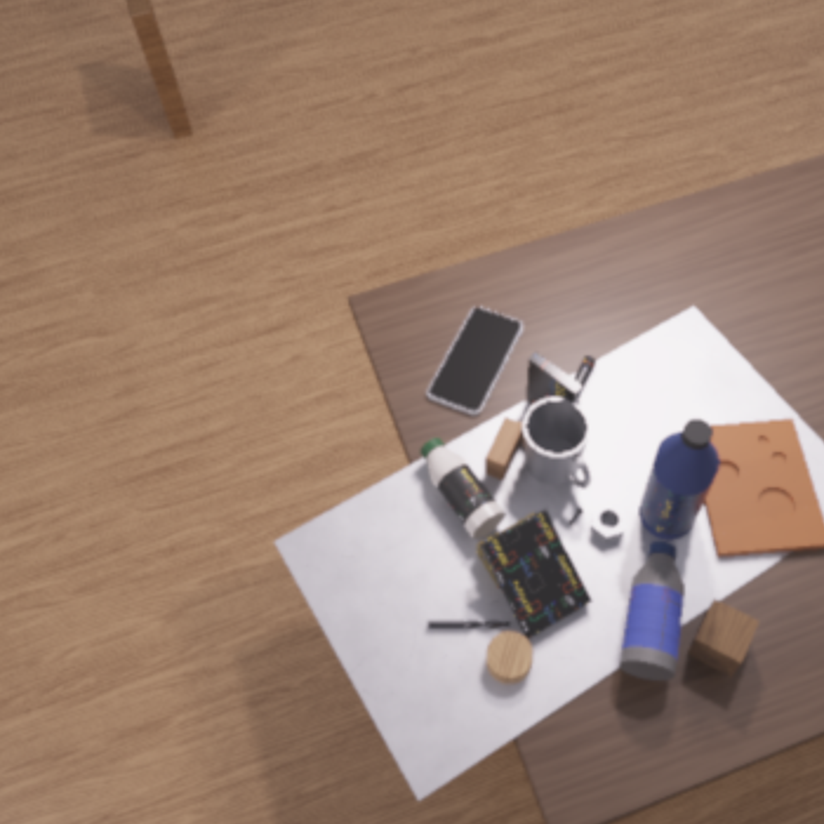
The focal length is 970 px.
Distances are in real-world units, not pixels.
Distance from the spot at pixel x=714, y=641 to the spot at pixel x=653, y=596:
75 mm
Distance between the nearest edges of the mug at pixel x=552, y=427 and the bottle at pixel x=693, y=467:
59 mm
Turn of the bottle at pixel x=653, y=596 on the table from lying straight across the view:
75 degrees
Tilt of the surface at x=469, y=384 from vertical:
90 degrees
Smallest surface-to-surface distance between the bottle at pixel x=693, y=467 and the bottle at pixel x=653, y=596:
23 mm
